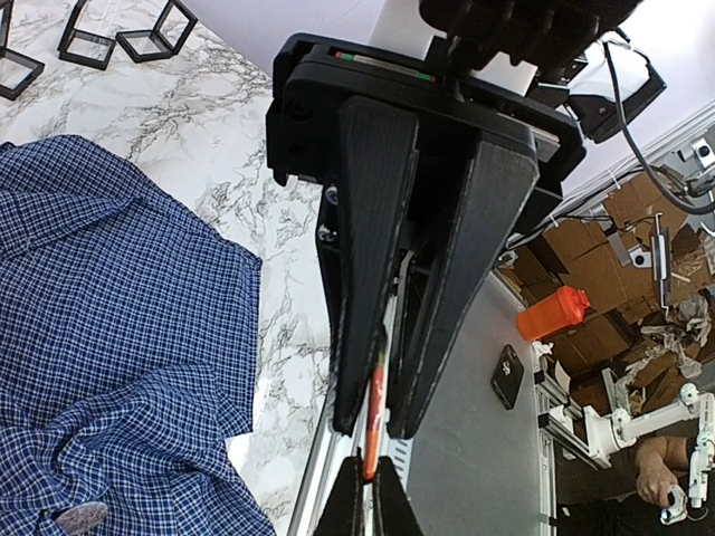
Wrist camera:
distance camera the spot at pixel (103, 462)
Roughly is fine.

The depth is 18 centimeters.

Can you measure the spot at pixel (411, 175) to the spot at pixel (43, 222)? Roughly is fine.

Best guess: 32 centimeters.

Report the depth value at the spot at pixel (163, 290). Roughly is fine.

31 centimeters or so.

